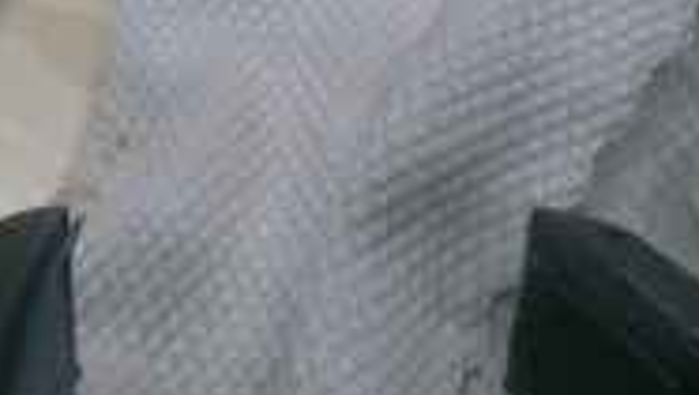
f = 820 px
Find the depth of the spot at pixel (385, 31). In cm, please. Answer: 14.3 cm
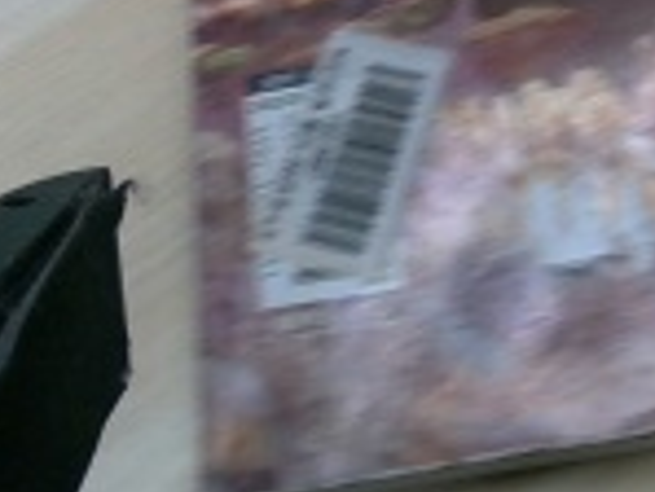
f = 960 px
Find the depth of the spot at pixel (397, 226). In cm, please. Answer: 14.2 cm
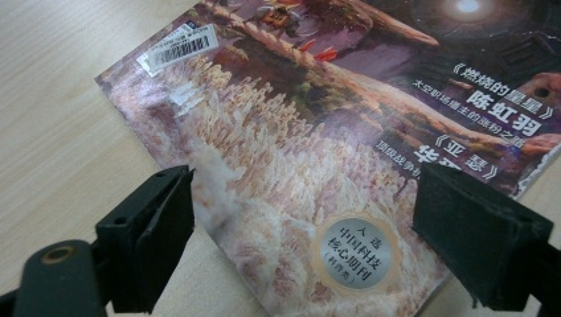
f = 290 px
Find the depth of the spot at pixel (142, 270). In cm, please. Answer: 6.5 cm
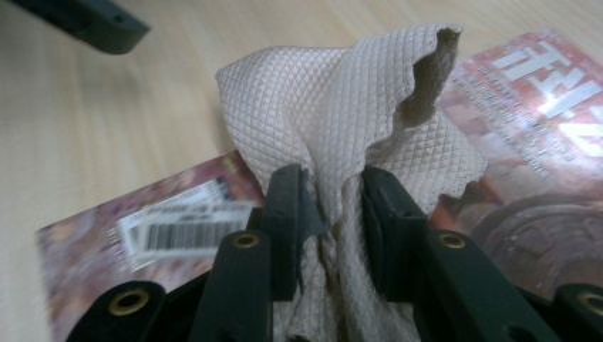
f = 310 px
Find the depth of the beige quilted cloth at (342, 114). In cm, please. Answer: 8.9 cm
